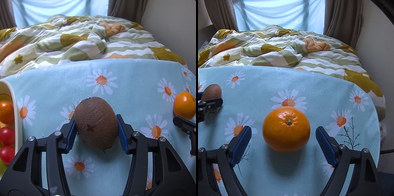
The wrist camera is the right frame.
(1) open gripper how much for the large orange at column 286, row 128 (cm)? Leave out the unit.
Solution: 5.5
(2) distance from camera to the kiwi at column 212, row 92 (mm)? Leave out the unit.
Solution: 146
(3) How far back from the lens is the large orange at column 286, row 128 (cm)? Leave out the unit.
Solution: 9.0
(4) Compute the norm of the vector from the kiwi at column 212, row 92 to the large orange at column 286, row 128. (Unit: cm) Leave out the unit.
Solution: 16.3
